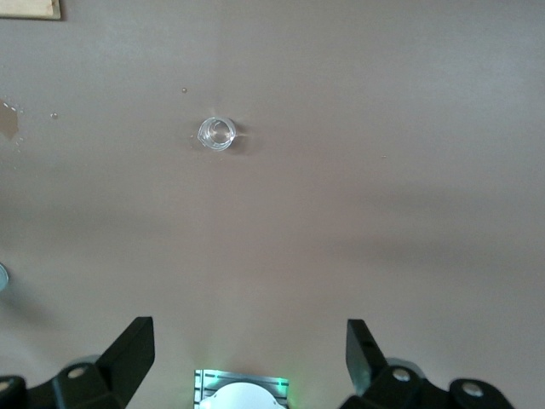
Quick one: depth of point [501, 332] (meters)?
Point [501, 332] is at a depth of 0.633 m.

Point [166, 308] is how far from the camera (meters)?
In this image, the depth of point [166, 308] is roughly 0.642 m.

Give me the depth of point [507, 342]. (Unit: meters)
The camera is separated from point [507, 342] by 0.639 m.

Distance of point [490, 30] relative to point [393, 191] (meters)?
The vector from point [393, 191] to point [490, 30] has a length of 0.269 m.

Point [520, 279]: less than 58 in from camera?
yes

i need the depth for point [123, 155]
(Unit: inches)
Point [123, 155] sits 21.7 in from the camera.

